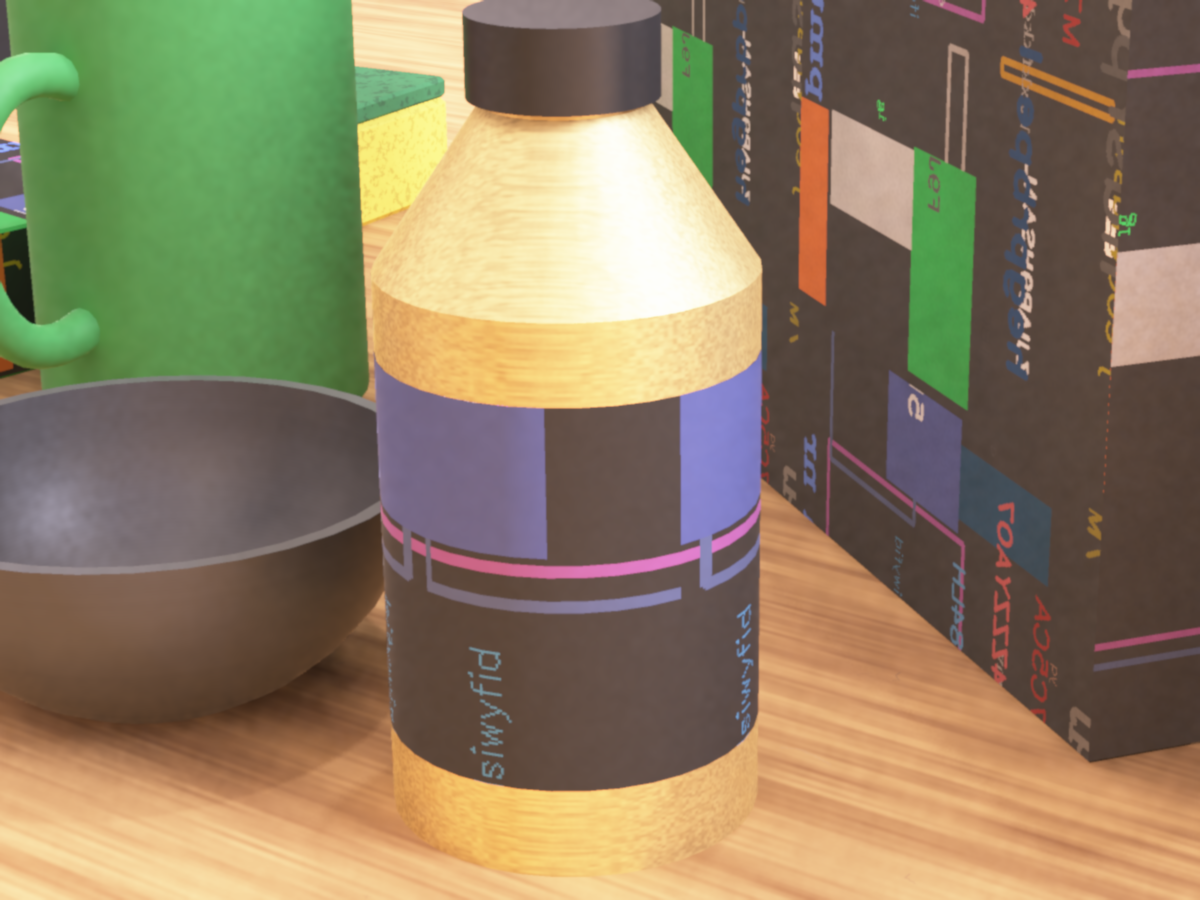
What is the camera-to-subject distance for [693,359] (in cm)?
38.4

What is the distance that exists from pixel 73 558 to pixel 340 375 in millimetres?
124

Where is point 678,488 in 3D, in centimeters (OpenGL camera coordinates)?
(1.2, -0.6, -38.9)

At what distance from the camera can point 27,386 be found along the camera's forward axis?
63.7cm

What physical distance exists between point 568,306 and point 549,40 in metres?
0.04

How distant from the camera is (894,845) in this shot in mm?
415

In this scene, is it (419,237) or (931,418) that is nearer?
(419,237)

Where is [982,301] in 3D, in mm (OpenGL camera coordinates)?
(67, 26, -456)

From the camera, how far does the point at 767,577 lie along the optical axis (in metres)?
0.52

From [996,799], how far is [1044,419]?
64mm

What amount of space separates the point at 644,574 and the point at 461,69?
62.1 centimetres

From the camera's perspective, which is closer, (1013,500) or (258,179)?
(1013,500)

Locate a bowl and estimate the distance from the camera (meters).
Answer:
(181,505), 0.511 meters

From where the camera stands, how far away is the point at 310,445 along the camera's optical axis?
1.659 feet

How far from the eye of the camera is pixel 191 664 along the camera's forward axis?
1.421 ft

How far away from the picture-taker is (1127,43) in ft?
1.30

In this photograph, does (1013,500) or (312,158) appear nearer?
(1013,500)

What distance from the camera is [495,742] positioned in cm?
40.1
